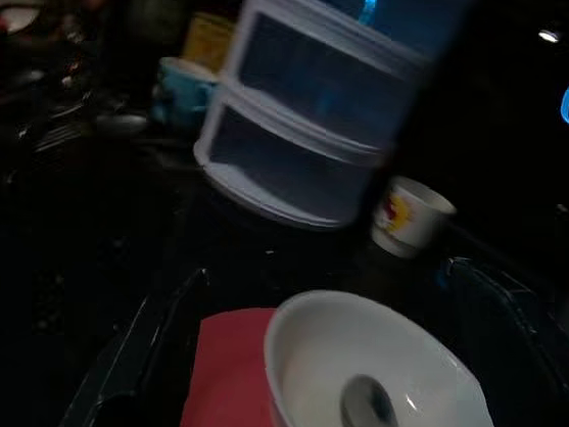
**Question:** From where this photo was taken, how far away is the spoon at (x=371, y=415) (cm)? A rough figure will do. Don't use digits.
**Answer:** Twenty-five centimetres.

**Question:** Report the depth value at the blue cup at (x=180, y=89). Measure in cm. A rough figure will do. Don't use digits.
**Answer:** Fifty-seven centimetres.

**Question:** What distance is there between the blue cup at (x=180, y=89) and the spoon at (x=371, y=415) (cm)? A rough figure will do. Don't use digits.
**Answer:** Forty-seven centimetres.

**Question:** What's the depth to the point at (x=91, y=312) (cm)? A rough figure will do. Don't use digits.
**Answer:** Twenty-seven centimetres.

